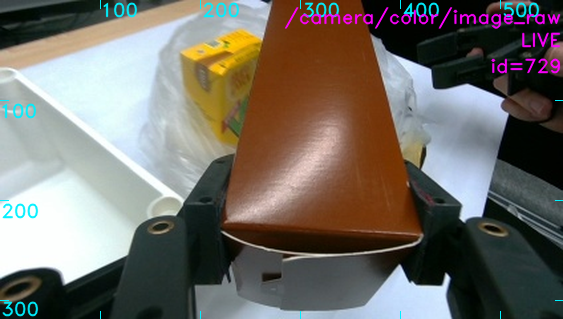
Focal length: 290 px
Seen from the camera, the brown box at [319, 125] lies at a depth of 9.8 cm.
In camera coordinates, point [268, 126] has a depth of 9.7 cm.
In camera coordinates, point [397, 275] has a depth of 22.5 cm.
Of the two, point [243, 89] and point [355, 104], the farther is point [243, 89].
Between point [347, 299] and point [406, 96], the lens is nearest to point [347, 299].
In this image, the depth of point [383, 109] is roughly 10.8 cm.
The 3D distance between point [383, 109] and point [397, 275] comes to 17.0 cm.
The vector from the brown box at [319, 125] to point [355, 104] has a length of 2.2 cm.
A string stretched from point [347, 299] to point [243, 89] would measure 17.1 cm.
